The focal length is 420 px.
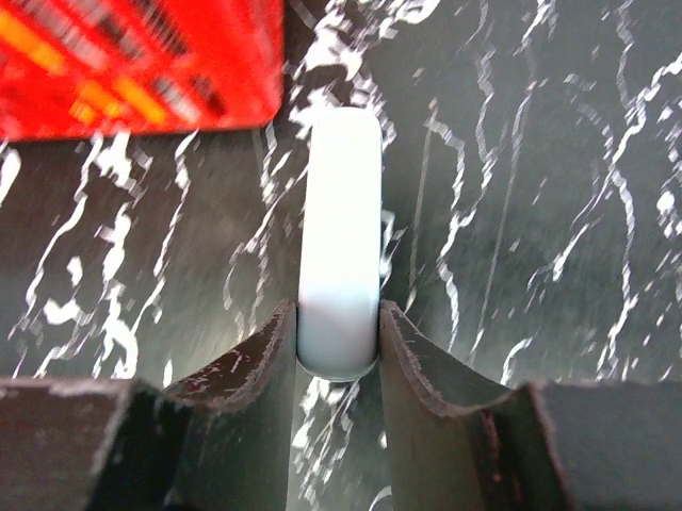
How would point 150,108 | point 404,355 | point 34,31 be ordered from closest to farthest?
point 404,355
point 34,31
point 150,108

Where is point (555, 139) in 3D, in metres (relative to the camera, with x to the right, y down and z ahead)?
(0.098, -0.056, 0.193)

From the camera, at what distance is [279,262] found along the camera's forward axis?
19.4 centimetres

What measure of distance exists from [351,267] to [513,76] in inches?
5.24

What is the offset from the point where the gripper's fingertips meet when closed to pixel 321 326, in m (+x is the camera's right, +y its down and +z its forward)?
(-0.006, 0.003, -0.010)

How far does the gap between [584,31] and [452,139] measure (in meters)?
0.085

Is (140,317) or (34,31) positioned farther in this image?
(140,317)

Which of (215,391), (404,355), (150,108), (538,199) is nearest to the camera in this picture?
(215,391)

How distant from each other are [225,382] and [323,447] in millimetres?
117

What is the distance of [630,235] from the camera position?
0.184m

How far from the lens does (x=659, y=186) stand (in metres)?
0.186

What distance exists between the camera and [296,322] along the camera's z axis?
0.463ft

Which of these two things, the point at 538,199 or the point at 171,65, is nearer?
the point at 171,65

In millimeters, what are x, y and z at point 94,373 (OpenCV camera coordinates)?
(-117, 53, 193)

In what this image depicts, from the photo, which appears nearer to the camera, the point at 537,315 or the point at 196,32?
the point at 196,32

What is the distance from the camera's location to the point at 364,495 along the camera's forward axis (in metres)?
0.176

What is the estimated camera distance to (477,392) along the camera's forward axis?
0.236 ft

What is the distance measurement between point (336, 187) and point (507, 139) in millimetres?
96

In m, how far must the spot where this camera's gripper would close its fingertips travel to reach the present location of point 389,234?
0.057

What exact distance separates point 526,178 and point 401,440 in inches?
5.57

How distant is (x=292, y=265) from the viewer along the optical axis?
0.193 metres

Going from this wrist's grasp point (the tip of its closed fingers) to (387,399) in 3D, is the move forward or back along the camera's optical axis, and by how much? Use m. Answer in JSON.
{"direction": "back", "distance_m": 0.020}

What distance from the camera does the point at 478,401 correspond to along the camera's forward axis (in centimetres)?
6.5

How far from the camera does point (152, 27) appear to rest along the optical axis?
4.66 inches

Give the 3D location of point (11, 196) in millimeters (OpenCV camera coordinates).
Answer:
(-169, -32, 209)

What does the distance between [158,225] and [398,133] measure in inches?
4.86

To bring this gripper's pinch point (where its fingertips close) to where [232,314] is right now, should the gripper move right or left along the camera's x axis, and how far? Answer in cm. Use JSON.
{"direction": "left", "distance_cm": 5.0}
